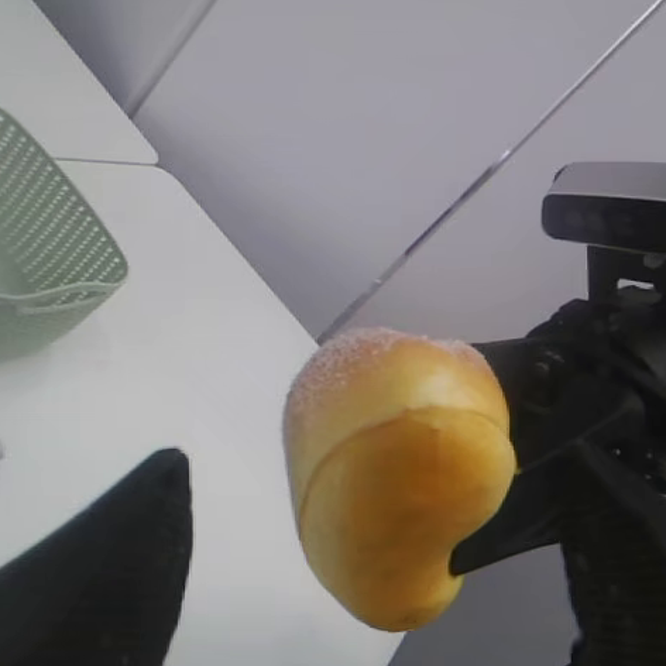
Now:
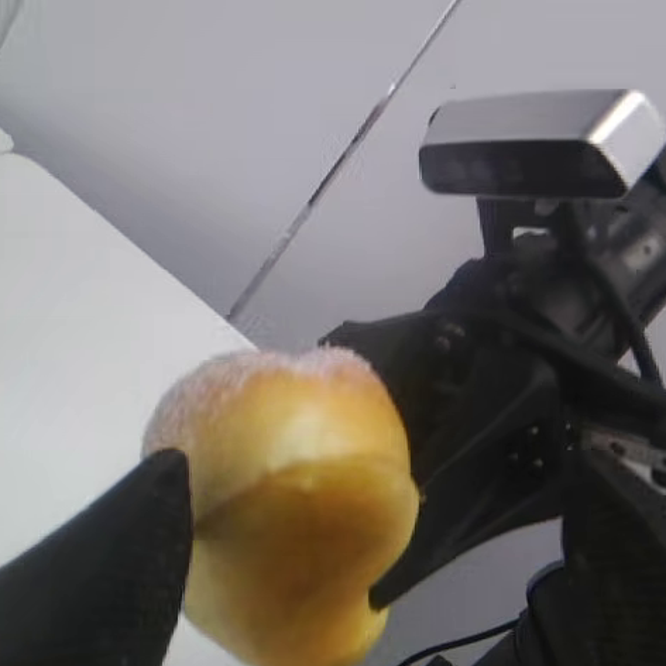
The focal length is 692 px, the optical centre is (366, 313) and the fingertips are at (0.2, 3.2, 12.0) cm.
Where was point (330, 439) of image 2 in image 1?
[458, 395]
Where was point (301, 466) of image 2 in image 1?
[434, 408]
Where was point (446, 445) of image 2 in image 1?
[530, 452]
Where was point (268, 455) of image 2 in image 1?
[409, 397]
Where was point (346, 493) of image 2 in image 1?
[464, 439]
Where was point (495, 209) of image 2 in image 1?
[604, 259]
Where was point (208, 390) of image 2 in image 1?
[360, 347]
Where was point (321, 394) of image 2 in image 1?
[451, 363]
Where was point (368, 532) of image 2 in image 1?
[475, 477]
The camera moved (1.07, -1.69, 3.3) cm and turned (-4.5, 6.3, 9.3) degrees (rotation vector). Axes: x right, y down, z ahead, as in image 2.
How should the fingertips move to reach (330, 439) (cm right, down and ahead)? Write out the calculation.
In image 1: (458, 395)
Lens distortion: small
With the camera's turn undone = (458, 395) rotated by (4.5, -6.3, -9.3) degrees = (389, 330)
Disparity in y = 330 - 439 = -109 px
Pixels from centre = 330 - 313 = 17 px
Depth = (focal length · move down - pixels from centre · move ahead) / disparity = (692 · (-1.69) - 17 · 3.3) / (-109) = (-1169.48 - 56.1) / (-109) = -1225.58 / (-109) = 11.2 cm
Right of the camera = (x - centre x) · depth / focal length = (330 - 366) · 11.2 / 692 = -0.6 cm
Down from the camera = (y - centre y) · depth / focal length = (439 - 313) · 11.2 / 692 = 2.0 cm
From the fingertips = (right, down, depth) - fingertips = (-0.6, 2.0, 11.2) - (0.2, 3.2, 12.0) = (-0.8, -1.2, -0.8) cm
Between the fingers? maybe
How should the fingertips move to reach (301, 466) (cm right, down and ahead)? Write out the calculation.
In image 1: (434, 408)
Lens distortion: small
With the camera's turn undone = (434, 408) rotated by (4.5, -6.3, -9.3) degrees = (368, 347)
Disparity in y = 347 - 466 = -119 px
Pixels from centre = 347 - 313 = 34 px
Depth = (focal length · move down - pixels from centre · move ahead) / disparity = (692 · (-1.69) - 34 · 3.3) / (-119) = (-1169.48 - 112.2) / (-119) = -1281.68 / (-119) = 10.8 cm
Right of the camera = (x - centre x) · depth / focal length = (301 - 366) · 10.8 / 692 = -1.0 cm
Down from the camera = (y - centre y) · depth / focal length = (466 - 313) · 10.8 / 692 = 2.4 cm
From the fingertips = (right, down, depth) - fingertips = (-1.0, 2.4, 10.8) - (0.2, 3.2, 12.0) = (-1.2, -0.8, -1.2) cm
Between the fingers? maybe
